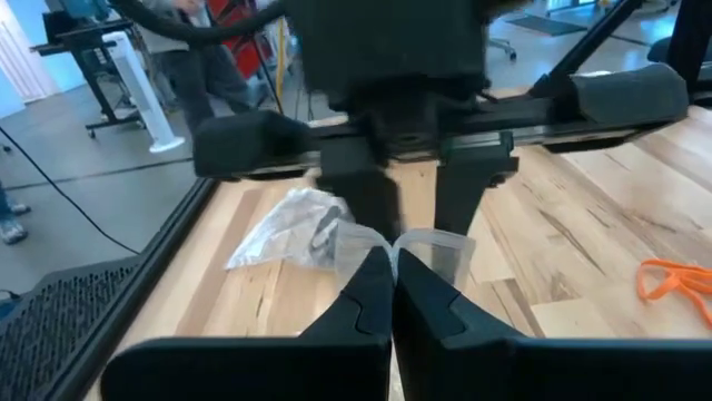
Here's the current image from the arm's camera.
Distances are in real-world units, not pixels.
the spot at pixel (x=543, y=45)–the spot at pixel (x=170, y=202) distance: 3600 millimetres
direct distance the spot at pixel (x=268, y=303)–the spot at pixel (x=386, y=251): 263 millimetres
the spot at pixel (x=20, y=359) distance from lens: 547 millimetres
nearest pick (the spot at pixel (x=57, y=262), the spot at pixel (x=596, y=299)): The spot at pixel (x=596, y=299)
